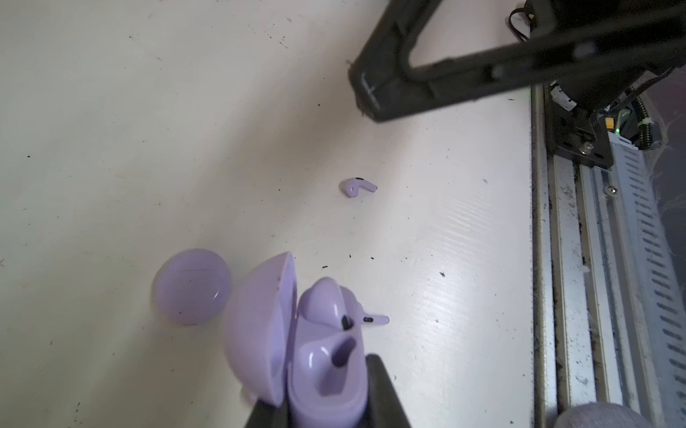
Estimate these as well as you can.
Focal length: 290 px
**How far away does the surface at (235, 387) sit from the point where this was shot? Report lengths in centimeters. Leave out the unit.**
19

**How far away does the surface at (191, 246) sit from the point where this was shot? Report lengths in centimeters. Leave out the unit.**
23

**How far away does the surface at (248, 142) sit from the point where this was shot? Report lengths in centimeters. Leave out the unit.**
29

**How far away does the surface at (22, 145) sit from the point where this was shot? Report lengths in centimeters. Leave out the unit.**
24

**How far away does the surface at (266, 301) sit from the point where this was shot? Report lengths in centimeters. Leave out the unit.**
8

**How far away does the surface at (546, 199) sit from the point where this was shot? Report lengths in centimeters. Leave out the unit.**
31

